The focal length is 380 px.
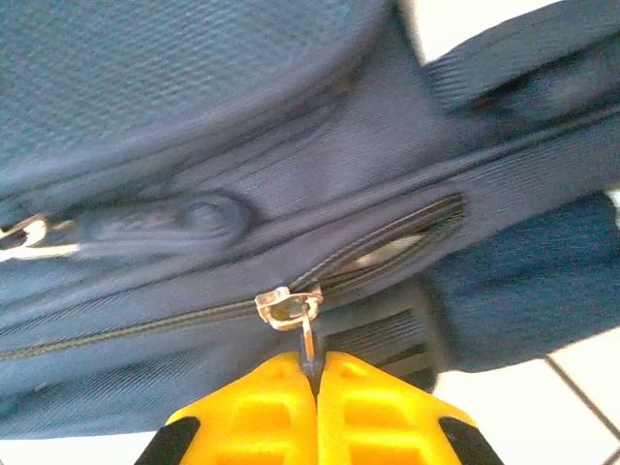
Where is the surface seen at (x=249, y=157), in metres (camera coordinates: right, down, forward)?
(-0.015, -0.019, 0.094)

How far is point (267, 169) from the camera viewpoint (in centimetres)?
9.4

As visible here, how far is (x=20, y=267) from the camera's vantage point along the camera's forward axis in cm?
9.6

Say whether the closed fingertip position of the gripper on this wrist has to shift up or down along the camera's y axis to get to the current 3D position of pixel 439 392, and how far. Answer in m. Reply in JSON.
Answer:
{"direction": "down", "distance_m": 0.030}

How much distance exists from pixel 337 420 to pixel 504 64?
3.54 inches

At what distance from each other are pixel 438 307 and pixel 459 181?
38mm

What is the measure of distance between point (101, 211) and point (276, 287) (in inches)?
1.84

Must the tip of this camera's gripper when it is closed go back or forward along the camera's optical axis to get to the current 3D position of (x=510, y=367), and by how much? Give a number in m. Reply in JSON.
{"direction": "forward", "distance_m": 0.065}

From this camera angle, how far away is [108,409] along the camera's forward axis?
109mm

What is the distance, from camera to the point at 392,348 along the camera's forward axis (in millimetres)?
111

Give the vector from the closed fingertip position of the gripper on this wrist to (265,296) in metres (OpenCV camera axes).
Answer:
(-0.013, -0.019, 0.005)

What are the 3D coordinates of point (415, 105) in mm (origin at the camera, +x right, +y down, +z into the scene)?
(27, -34, 98)

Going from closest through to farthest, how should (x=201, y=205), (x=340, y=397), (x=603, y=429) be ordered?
(x=340, y=397) < (x=201, y=205) < (x=603, y=429)

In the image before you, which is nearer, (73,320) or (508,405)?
(73,320)

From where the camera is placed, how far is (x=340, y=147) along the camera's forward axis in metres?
0.097

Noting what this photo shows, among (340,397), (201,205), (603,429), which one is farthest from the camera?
(603,429)

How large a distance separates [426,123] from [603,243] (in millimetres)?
69

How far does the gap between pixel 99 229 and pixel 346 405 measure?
0.070 metres

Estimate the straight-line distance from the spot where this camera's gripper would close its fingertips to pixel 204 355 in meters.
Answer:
0.035

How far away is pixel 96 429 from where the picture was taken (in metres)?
0.112

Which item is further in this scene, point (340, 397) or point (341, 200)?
point (341, 200)

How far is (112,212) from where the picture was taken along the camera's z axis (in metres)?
0.092

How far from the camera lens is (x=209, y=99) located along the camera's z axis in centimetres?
8.1

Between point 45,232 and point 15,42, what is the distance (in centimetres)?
4.2

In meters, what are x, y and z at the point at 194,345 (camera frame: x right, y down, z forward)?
(-0.032, 0.030, 0.105)

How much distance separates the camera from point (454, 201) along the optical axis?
0.101 metres
